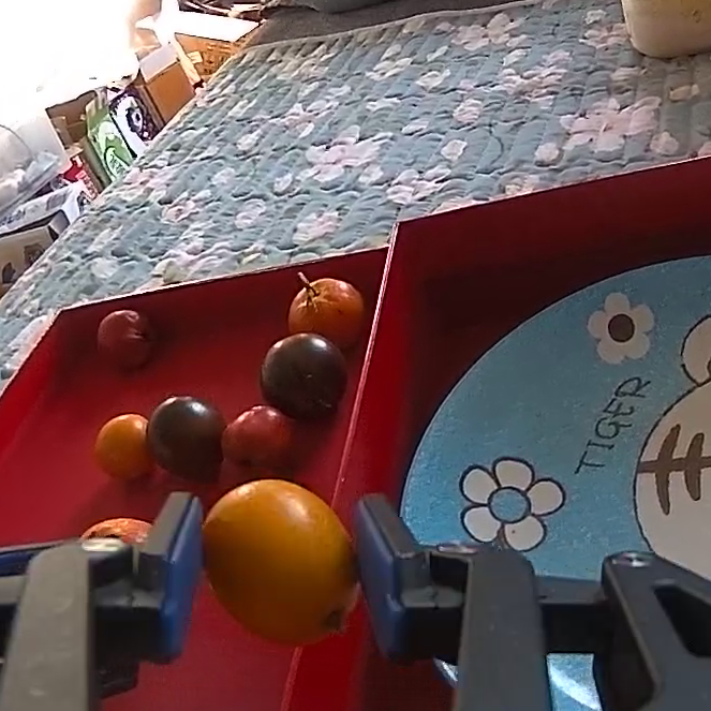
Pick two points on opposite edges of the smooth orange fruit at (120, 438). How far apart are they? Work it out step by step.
Real size ~ 3.1 cm
Edge pixels: (117, 416), (126, 479)
Size in pixels = sqrt((126 - 117)**2 + (479 - 416)**2) = 64 px
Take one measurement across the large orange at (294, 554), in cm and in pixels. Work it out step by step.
Real size ~ 2.6 cm
Edge pixels: (216, 594), (344, 530)
Size in pixels = sqrt((344 - 216)**2 + (594 - 530)**2) = 143 px
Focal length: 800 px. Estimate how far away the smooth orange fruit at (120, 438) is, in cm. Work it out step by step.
Depth = focal length * real size / size in pixels = 800 * 3.1 / 64 = 38.8 cm
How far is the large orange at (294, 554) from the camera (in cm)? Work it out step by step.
Depth = focal length * real size / size in pixels = 800 * 2.6 / 143 = 14.5 cm
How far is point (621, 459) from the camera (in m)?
0.270
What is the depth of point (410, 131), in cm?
57.4
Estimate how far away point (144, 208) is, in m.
0.661
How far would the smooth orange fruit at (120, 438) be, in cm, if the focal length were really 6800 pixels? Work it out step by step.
Depth = focal length * real size / size in pixels = 6800 * 3.1 / 64 = 329.4 cm
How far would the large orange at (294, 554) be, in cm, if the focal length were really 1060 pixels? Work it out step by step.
Depth = focal length * real size / size in pixels = 1060 * 2.6 / 143 = 19.3 cm
